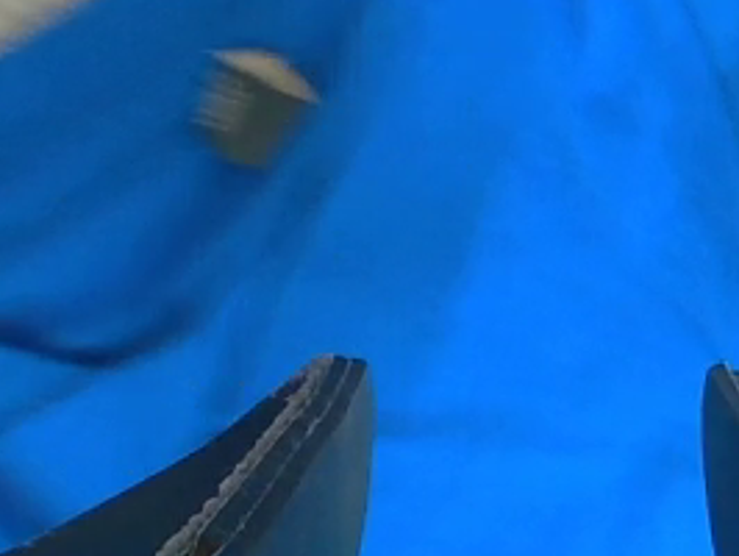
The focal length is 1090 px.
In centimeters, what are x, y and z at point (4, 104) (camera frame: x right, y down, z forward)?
(-5.5, -2.7, 17.9)

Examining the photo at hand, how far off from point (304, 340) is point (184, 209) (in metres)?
0.031

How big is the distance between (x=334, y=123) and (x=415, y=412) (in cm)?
5.9

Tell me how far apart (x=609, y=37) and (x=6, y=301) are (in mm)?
120

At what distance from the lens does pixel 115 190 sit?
18.6cm

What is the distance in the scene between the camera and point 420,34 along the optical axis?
196 mm

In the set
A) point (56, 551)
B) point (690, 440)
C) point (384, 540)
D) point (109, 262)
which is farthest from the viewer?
point (690, 440)

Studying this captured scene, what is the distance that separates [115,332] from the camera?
188 mm

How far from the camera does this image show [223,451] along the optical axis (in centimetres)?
11.1

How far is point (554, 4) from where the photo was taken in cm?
20.8

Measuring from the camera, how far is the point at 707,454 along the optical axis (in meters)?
0.141

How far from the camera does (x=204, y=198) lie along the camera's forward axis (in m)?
0.189

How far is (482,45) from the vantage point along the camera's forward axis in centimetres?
20.3

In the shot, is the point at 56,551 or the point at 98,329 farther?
the point at 98,329

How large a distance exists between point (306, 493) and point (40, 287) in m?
0.087

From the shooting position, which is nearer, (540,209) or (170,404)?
(170,404)

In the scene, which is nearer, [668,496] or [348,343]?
[348,343]

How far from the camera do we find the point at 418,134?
201 mm

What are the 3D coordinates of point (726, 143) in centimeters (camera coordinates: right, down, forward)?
(7.9, -3.0, 23.3)

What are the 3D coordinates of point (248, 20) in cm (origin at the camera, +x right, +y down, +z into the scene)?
(-2.0, -4.3, 18.7)

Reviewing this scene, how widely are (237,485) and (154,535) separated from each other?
0.012 metres

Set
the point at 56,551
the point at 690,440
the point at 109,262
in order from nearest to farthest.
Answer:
1. the point at 56,551
2. the point at 109,262
3. the point at 690,440

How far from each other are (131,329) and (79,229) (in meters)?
0.018
